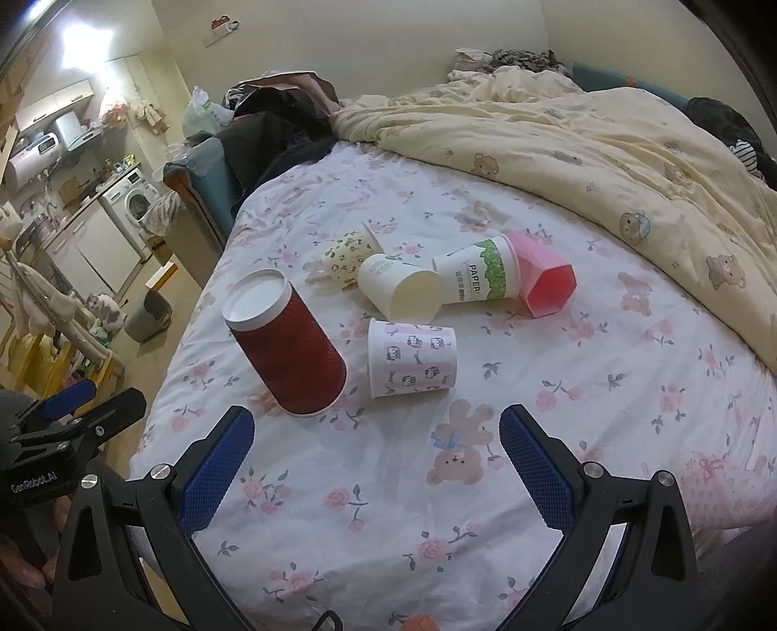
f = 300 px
In the camera image, which way should you move to go from the cartoon-print cup at (408, 358) toward the pink hexagonal cup at (548, 283), left or right? Format: JSON

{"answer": "right"}

A speaker who always confuses left and right asks for 'the right one' of the cartoon-print cup at (408, 358) and the pink hexagonal cup at (548, 283) in this picture. Which do they actually want, the cartoon-print cup at (408, 358) or the pink hexagonal cup at (548, 283)? Format: JSON

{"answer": "the cartoon-print cup"}

